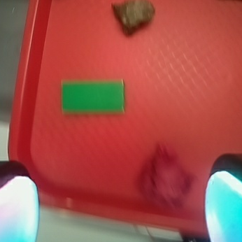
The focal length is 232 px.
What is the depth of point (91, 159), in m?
0.241
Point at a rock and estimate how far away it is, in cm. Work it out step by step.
Location: (134, 14)
Edge pixels: (119, 20), (151, 3)
Apparent size = sqrt((151 - 119)^2 + (20 - 3)^2) = 36 px
True size ≈ 3.5 cm
Depth = focal length * true size / apparent size = 232 * 3.5 / 36 = 22.6 cm
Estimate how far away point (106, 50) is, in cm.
24.3
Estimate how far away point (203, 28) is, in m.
0.235
